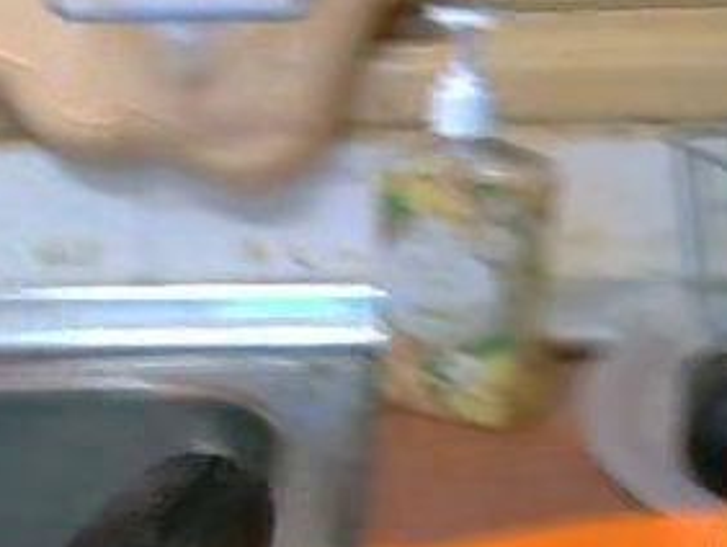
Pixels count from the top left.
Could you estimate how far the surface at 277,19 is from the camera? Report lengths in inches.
21.5 in

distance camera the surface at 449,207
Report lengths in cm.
46.3 cm

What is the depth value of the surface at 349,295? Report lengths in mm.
602 mm

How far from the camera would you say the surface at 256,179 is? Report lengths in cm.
59.1 cm

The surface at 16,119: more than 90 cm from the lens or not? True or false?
false

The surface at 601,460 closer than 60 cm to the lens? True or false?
true

